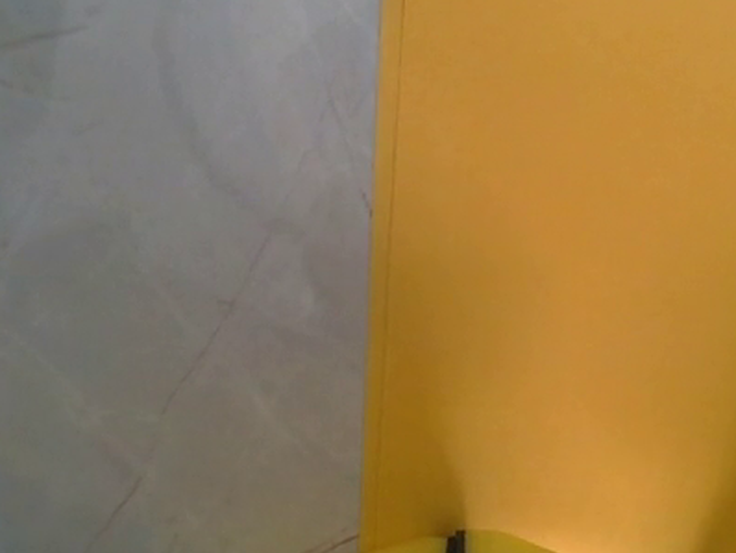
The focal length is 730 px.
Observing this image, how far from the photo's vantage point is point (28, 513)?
0.061m

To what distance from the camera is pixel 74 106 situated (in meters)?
0.055

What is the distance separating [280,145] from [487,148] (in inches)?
0.91

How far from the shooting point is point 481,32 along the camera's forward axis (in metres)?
0.071

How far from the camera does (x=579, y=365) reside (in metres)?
0.092

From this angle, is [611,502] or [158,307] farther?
[611,502]

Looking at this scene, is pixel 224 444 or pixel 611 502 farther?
pixel 611 502

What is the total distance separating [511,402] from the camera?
0.088 metres

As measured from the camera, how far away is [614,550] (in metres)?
0.108

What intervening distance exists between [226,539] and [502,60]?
0.055m

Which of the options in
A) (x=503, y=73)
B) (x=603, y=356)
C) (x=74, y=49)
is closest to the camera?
(x=74, y=49)

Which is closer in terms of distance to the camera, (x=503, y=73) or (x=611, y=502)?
(x=503, y=73)

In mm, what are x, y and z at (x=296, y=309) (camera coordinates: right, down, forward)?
(-7, 3, 70)

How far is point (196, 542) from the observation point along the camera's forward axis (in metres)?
0.071

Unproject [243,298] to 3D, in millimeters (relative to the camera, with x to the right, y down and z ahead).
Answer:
(-11, 2, 66)

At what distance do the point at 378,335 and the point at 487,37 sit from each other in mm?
32

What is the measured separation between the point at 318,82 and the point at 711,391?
83 mm

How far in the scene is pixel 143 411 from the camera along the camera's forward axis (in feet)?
0.211

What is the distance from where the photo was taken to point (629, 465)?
0.104m

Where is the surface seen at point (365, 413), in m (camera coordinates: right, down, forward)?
(0.000, 0.015, 0.077)

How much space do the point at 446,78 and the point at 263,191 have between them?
21 mm

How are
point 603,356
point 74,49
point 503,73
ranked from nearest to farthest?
point 74,49, point 503,73, point 603,356
